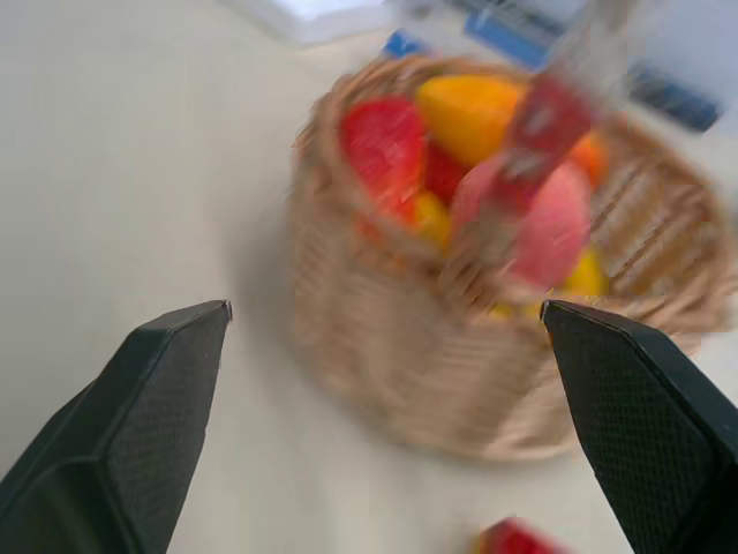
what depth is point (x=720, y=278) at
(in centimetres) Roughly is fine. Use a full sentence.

The picture puts point (x=720, y=278) at a depth of 18 cm.

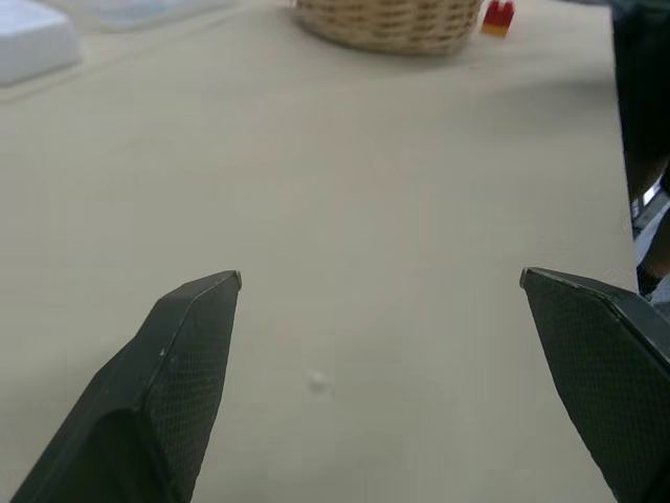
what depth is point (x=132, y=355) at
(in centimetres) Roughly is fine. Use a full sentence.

The picture puts point (x=132, y=355) at a depth of 6 cm.

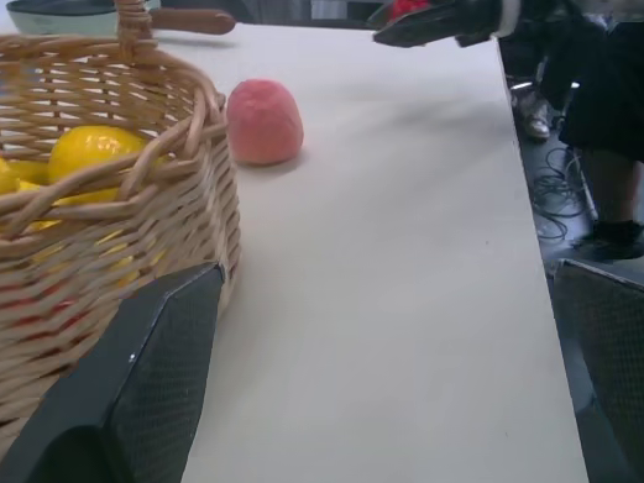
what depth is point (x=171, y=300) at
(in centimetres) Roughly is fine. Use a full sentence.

The picture puts point (x=171, y=300) at a depth of 7 cm.

